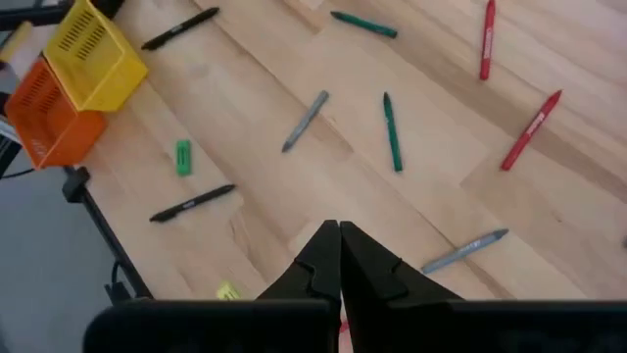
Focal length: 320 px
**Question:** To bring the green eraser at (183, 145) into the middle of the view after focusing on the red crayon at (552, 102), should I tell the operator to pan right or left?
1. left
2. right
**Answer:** 1.

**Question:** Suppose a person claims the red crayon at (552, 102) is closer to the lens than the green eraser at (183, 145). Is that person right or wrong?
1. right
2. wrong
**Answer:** 1.

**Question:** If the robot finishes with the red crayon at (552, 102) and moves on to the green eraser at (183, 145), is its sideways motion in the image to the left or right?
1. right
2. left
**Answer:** 2.

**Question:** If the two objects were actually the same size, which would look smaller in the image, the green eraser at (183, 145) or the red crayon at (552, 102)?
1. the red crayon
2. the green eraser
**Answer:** 2.

